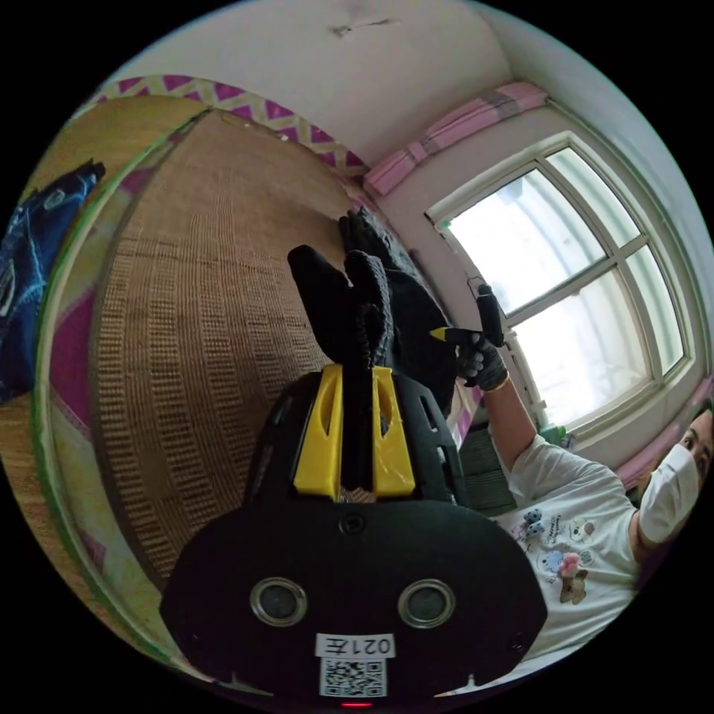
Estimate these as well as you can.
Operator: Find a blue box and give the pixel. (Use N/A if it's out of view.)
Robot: N/A
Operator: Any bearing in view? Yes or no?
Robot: no
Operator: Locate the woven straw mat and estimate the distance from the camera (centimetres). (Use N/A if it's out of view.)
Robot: (201,297), 25 cm
